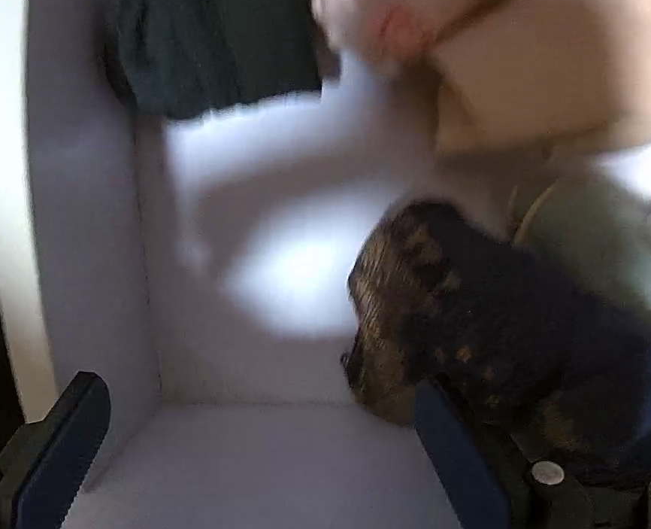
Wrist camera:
i need the depth for the surface at (274, 144)
[centimetres] Just the number.
20.5
i need the depth for the surface at (122, 209)
[centimetres] Just the number.
20.0
i need the depth for the surface at (527, 163)
[centimetres] Just the number.
20.0
i need the depth for the surface at (490, 205)
[centimetres] Just the number.
20.6
i need the depth for the surface at (525, 512)
[centimetres] Just the number.
6.9
i need the depth for the surface at (67, 102)
[centimetres] Just the number.
15.6
What's the depth to the surface at (24, 374)? [centimetres] Just the number.
15.3
